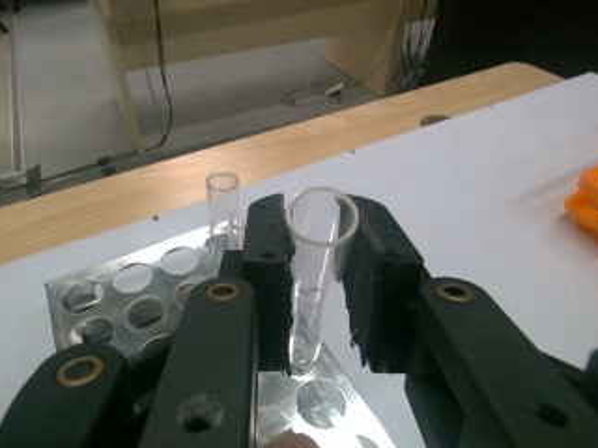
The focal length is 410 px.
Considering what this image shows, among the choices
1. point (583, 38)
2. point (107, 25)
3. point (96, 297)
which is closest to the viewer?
point (96, 297)

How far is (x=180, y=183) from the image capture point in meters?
0.393

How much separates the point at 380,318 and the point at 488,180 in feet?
1.124

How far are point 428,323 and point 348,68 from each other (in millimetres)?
2195

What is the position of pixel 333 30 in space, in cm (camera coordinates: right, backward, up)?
(13.6, -163.9, 77.8)

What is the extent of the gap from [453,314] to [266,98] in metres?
1.952

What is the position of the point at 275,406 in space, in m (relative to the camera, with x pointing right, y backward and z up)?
(-0.009, -0.151, -0.068)

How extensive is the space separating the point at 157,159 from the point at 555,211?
142.0 centimetres

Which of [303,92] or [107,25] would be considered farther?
[303,92]

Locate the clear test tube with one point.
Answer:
(313, 271)

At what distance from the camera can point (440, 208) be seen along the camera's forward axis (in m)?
0.351

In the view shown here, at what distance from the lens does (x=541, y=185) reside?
38.0 cm

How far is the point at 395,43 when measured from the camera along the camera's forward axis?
1.776 meters

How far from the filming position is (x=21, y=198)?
4.407ft

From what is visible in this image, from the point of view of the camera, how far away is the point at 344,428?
14.7 cm

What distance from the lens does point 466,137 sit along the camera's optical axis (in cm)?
43.5

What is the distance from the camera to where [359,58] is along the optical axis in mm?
1991

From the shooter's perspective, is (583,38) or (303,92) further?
(303,92)
